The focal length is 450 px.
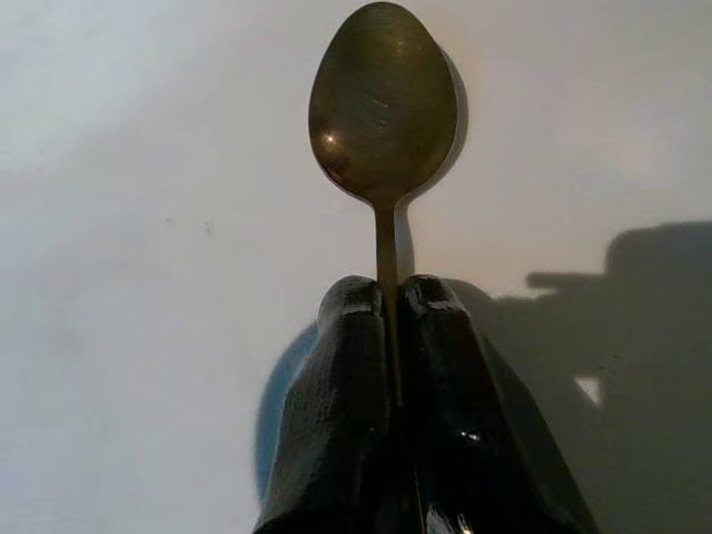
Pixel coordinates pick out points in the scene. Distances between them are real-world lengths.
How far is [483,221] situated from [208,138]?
82 mm

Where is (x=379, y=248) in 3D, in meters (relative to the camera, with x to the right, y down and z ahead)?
(0.005, -0.003, 0.111)

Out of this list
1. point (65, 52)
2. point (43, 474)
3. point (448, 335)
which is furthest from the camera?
point (65, 52)

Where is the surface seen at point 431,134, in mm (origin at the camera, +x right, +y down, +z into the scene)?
(19, -34, 118)

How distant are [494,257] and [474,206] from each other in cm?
1.3

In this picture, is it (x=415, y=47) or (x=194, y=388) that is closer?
(x=194, y=388)

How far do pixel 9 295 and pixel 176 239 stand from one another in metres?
0.049

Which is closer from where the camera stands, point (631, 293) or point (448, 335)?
point (448, 335)

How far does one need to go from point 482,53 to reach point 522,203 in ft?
0.153

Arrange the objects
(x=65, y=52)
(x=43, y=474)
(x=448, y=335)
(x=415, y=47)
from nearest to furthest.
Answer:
(x=448, y=335) < (x=43, y=474) < (x=415, y=47) < (x=65, y=52)

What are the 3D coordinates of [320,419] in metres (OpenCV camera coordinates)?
(-0.005, 0.021, 0.060)

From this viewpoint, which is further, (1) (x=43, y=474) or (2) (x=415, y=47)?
(2) (x=415, y=47)

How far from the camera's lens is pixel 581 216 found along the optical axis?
0.104m

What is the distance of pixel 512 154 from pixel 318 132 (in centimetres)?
5.1

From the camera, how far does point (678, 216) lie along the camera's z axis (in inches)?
3.94

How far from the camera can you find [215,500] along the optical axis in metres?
0.095

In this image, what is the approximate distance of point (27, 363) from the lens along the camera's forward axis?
112 millimetres

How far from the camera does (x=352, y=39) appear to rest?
12.2 cm

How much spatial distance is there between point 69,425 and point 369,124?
0.103 m

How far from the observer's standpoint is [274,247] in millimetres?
112

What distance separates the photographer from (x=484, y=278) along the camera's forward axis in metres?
0.106

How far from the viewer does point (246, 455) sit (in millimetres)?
97

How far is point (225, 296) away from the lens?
110 mm
